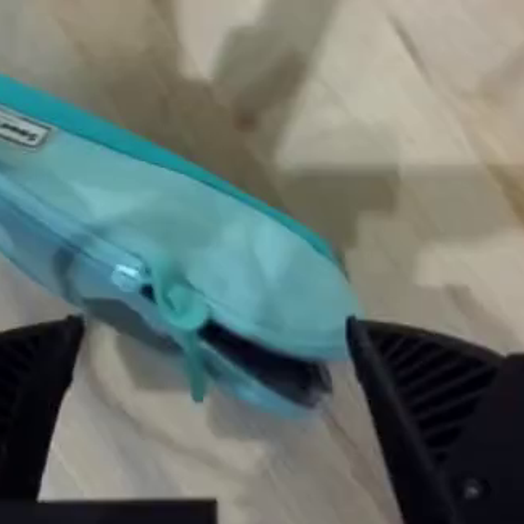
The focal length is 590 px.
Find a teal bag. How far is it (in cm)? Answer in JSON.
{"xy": [133, 232], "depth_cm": 23.2}
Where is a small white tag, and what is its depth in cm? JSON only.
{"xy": [4, 123], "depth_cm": 27.1}
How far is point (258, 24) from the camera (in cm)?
29.0
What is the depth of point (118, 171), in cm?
26.1
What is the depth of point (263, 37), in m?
0.291
